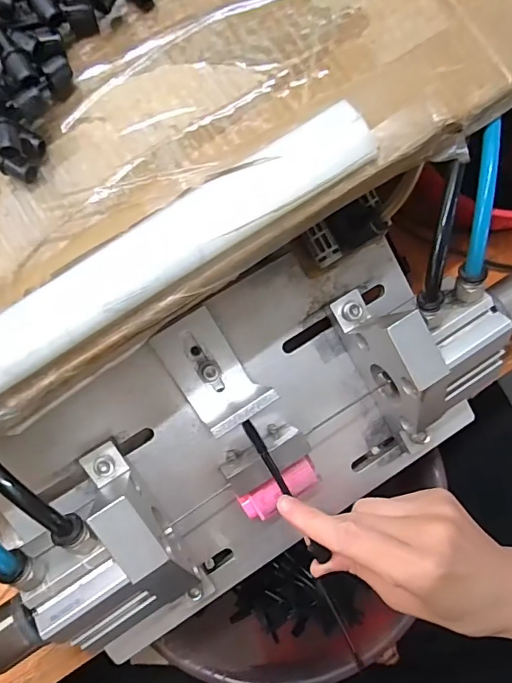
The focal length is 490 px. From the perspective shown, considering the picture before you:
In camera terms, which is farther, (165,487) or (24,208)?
(165,487)

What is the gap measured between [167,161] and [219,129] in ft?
0.09

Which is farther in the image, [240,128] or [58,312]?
[240,128]

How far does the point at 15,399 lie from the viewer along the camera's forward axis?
20.4 cm

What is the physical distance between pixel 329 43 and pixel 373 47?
0.065 ft

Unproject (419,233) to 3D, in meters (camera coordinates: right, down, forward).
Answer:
(0.122, -0.078, 0.377)

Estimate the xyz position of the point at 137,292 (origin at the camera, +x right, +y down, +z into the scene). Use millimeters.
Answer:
(-47, -18, 202)

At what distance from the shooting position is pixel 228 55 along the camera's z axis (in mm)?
239

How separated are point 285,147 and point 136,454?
7.07 inches

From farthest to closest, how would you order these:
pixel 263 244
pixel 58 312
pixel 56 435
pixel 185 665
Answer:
pixel 185 665 → pixel 56 435 → pixel 263 244 → pixel 58 312

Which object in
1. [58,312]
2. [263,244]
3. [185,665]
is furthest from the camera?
[185,665]

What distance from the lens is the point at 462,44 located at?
0.24 metres

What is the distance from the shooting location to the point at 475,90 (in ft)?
0.77

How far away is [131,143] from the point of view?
229mm

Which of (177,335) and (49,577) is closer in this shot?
(49,577)

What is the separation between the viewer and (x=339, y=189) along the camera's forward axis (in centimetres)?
22.3

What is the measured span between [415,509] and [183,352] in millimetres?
154

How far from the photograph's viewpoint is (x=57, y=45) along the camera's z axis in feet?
0.76

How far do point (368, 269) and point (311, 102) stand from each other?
11.3 centimetres

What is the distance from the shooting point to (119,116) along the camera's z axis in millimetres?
233

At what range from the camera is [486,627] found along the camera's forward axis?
0.24 meters

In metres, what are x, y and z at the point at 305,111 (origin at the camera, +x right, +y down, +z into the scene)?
(0.022, -0.098, 0.229)

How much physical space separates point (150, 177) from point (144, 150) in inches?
0.52
